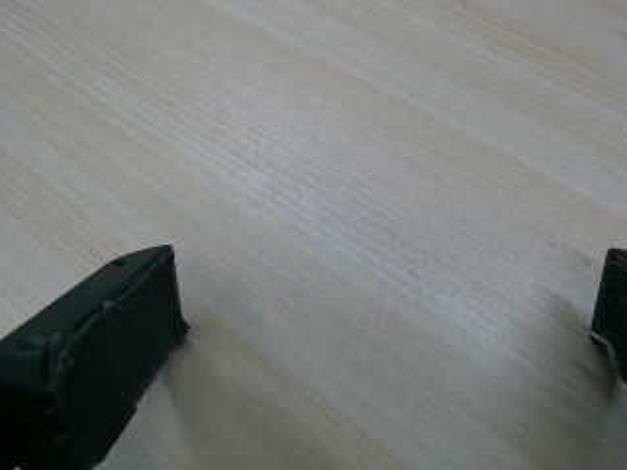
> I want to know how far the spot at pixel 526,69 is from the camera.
5.5 inches.
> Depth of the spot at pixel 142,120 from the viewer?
5.7 inches.
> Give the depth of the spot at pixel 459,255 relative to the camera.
4.5 inches.
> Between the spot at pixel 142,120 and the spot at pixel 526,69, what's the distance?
5.1 inches.
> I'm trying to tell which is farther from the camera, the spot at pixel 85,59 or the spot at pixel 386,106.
The spot at pixel 85,59.
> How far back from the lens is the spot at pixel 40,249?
5.1 inches.
